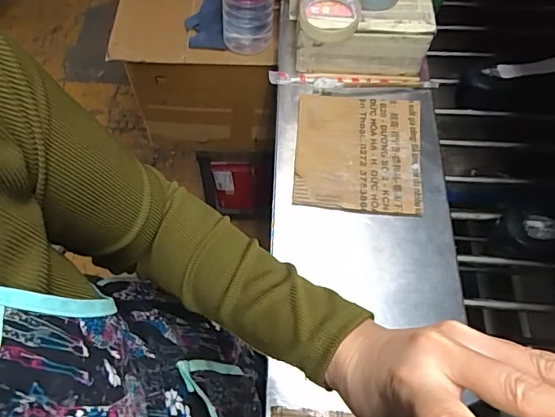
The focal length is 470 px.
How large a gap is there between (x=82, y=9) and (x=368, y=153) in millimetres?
1863

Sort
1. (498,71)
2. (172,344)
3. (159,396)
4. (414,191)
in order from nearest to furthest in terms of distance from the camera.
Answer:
(159,396) → (172,344) → (414,191) → (498,71)

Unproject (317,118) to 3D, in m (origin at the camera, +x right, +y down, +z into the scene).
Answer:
(0.059, -0.135, 0.713)

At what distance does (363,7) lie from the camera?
0.714m

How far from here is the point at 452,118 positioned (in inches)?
32.47

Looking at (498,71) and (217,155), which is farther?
(217,155)

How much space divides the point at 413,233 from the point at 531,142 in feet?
1.003

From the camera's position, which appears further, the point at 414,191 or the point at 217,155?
the point at 217,155

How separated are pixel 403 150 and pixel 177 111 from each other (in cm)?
53.4

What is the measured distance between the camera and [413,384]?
21.4 cm

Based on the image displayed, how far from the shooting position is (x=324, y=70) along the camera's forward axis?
75.9cm

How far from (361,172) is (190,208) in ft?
1.189

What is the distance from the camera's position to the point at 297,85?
76.2 cm

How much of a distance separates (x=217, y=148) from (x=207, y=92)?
20.6 cm

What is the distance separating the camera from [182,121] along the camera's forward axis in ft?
3.432

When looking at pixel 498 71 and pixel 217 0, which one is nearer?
pixel 498 71

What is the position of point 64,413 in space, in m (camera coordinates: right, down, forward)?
(-0.090, 0.087, 0.193)

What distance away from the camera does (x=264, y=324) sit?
0.307 meters

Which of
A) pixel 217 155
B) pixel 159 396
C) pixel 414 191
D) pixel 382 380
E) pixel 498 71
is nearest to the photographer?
pixel 382 380

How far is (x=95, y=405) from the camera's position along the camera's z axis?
20.4cm

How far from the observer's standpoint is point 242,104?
3.251 ft

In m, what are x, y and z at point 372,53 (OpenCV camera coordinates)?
(0.143, -0.234, 0.725)

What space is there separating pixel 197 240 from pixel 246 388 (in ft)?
0.662
